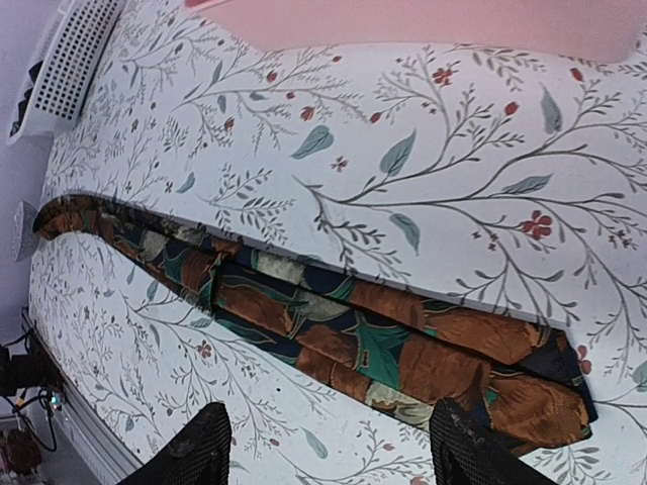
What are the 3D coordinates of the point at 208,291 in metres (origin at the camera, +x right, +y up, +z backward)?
(-0.083, -0.036, -0.234)

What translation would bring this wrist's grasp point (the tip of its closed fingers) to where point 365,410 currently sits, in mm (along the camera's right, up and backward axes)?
(23, -51, -98)

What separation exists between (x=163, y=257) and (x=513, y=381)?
0.271 meters

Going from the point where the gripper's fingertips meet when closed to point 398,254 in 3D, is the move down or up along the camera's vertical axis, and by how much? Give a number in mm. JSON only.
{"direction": "up", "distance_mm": 44}

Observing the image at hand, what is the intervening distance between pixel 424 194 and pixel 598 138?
10.9 centimetres

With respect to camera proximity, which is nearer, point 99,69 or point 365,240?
point 365,240

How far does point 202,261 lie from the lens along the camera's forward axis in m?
0.245

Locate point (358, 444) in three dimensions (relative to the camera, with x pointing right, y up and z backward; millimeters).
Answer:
(21, -128, -190)

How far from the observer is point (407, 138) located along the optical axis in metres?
0.196

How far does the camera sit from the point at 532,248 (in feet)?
0.517

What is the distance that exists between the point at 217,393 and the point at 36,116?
0.499 m

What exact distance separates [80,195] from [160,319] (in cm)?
25.5

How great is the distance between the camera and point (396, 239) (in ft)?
0.637

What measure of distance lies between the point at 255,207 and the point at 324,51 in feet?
0.424

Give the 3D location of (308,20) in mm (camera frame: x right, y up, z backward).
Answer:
(-11, 142, -192)

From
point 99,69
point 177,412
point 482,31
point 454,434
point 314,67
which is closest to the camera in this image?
point 454,434

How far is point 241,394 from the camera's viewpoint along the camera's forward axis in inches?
9.32

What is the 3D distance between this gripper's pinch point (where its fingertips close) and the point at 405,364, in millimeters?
91

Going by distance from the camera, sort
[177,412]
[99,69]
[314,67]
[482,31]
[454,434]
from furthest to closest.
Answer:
[99,69]
[177,412]
[314,67]
[482,31]
[454,434]

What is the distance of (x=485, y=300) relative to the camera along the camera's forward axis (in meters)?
0.167

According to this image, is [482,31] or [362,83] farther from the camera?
[362,83]

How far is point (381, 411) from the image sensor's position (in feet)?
0.587

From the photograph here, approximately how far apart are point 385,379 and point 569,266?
4.55 inches

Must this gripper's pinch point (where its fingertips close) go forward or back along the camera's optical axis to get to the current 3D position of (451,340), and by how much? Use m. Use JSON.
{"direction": "forward", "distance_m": 0.073}

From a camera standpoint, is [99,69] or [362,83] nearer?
[362,83]

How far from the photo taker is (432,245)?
18.4 centimetres

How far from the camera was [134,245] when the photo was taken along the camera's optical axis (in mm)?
297
